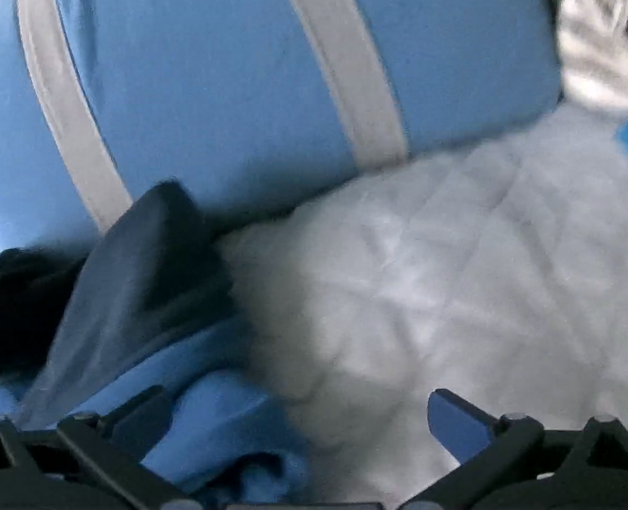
farther from camera (point column 10, row 456 vs point column 450, row 375): Point column 450, row 375
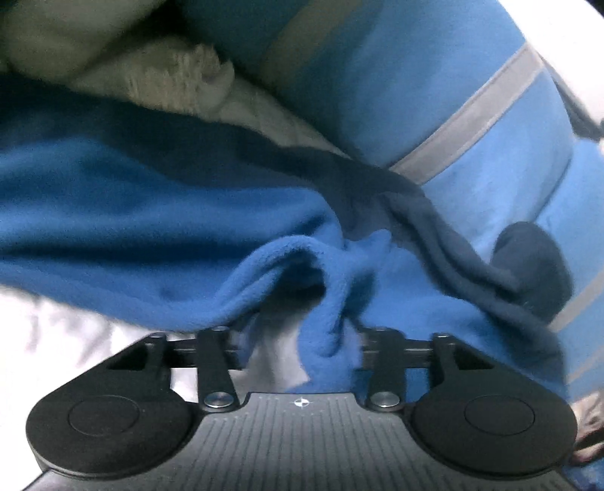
farther from camera (point column 512, row 194 vs point column 82, row 401): Point column 512, row 194
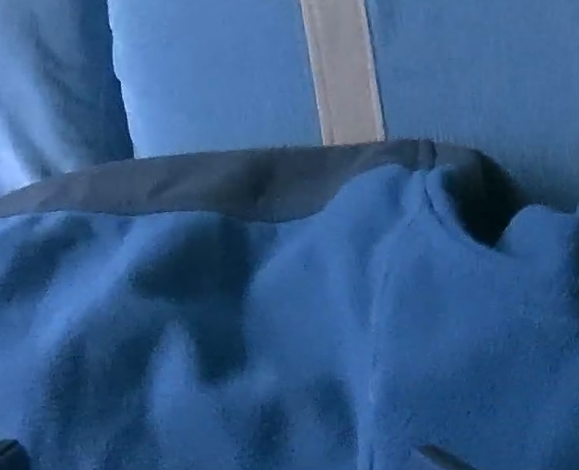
farther from camera (point column 488, row 188 vs point column 576, row 33): Point column 576, row 33
